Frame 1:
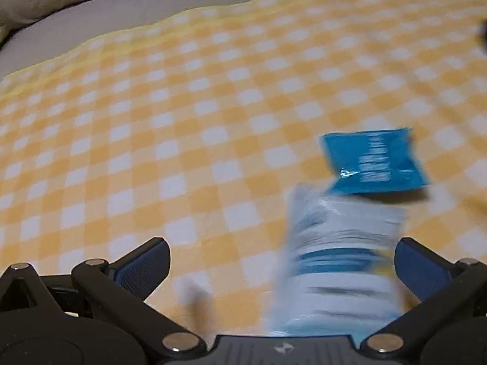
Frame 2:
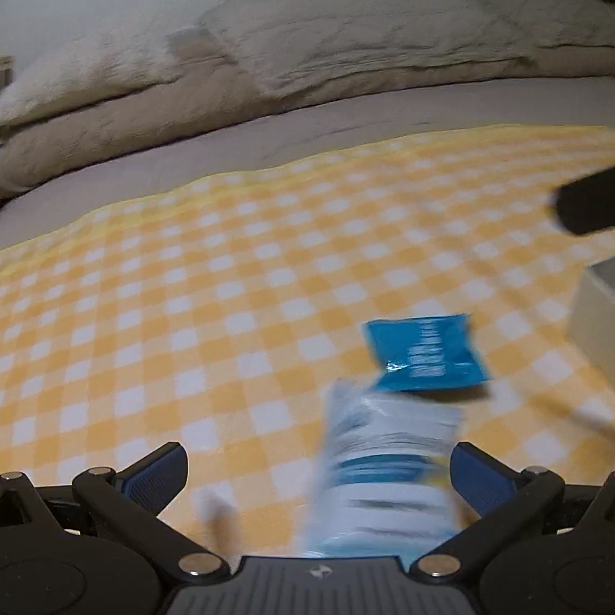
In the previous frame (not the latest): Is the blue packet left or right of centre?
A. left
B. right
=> B
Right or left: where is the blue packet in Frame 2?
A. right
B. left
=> A
